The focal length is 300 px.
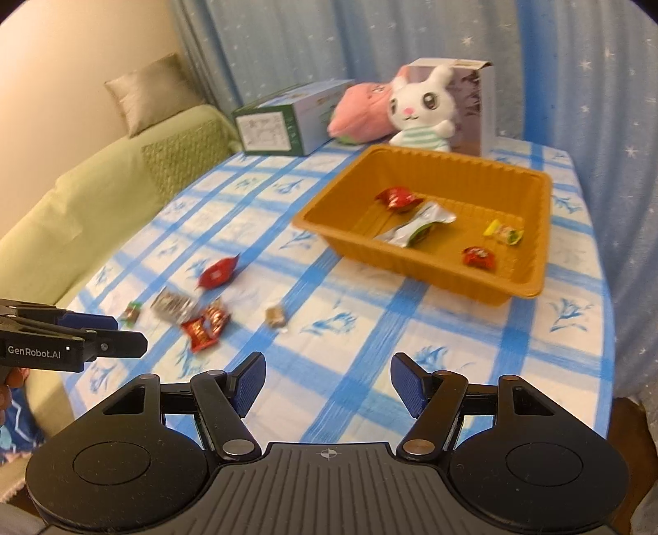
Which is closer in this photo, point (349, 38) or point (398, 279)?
point (398, 279)

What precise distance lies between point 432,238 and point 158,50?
1.888m

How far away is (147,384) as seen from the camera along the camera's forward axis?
77mm

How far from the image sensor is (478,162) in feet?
1.160

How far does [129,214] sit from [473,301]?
4.968 ft

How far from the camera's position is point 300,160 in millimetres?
629

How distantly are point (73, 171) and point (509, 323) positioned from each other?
1690mm

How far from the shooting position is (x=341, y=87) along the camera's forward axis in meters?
0.657

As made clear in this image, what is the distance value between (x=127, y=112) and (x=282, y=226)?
1.401 m

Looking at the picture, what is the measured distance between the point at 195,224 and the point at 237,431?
0.547 m

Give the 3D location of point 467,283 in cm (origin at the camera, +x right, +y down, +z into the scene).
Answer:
(13.4, -0.2, 27.5)

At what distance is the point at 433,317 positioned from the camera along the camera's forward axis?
298mm

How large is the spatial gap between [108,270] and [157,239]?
12.7 cm

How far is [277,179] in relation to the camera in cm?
58.1

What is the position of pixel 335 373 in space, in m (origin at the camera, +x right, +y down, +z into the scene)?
(0.008, 0.082, 0.279)

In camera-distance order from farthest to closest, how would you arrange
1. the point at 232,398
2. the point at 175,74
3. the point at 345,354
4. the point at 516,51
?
1. the point at 175,74
2. the point at 516,51
3. the point at 345,354
4. the point at 232,398

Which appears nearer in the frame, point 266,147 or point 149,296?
point 149,296

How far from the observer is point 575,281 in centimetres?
27.4

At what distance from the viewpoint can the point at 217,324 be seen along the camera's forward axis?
1.107 feet

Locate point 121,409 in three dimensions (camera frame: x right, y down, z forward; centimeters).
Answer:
(-5.7, 3.5, 6.7)

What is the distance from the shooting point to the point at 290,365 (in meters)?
0.296

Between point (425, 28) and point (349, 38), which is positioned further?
point (349, 38)

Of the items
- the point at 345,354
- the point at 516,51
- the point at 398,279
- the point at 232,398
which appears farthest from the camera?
the point at 516,51
